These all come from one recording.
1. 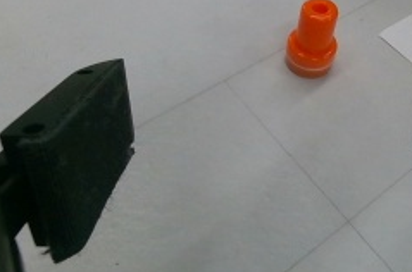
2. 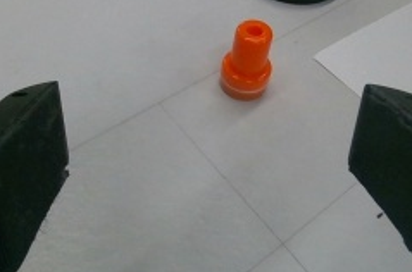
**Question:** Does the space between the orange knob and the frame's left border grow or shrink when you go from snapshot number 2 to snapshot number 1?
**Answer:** grow

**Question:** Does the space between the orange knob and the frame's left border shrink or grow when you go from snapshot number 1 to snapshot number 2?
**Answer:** shrink

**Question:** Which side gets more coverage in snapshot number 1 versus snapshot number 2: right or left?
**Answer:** left

